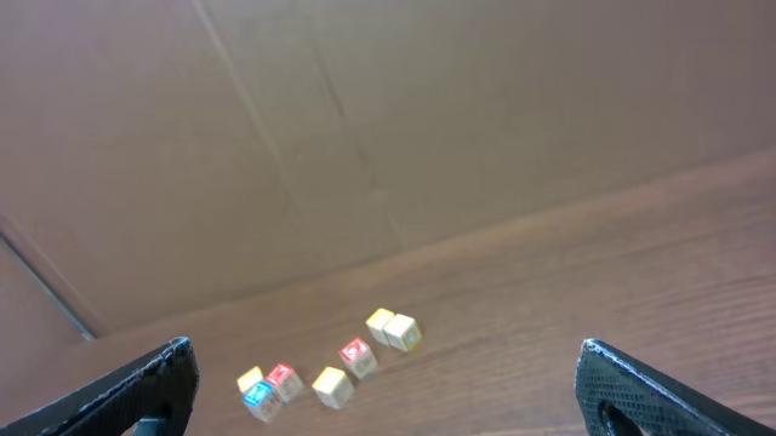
In which direction and by how much should the end effector translate sideways to align with the white block at (357, 355)?
=> 3.5 centimetres left
How far does the TCP still need to travel forward to reach the level of the white block at (357, 355)?
=> 28.4 centimetres
